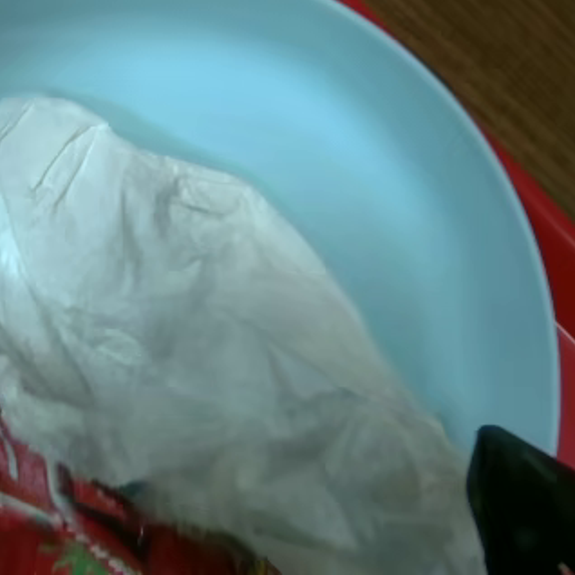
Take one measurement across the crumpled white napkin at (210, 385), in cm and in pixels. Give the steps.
True span ≈ 6.9 cm
Edge pixels: (144, 509), (296, 229)
Span in pixels = √((296 - 144)² + (509 - 229)²) = 319 px
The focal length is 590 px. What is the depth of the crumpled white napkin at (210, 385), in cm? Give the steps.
Depth = focal length · true span / span in pixels = 590 · 6.9 / 319 = 12.8 cm
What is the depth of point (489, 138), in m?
0.15
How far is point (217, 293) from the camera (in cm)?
13.1
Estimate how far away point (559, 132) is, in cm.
16.1
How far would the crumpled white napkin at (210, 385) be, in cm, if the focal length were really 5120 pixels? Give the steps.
Depth = focal length · true span / span in pixels = 5120 · 6.9 / 319 = 110.7 cm
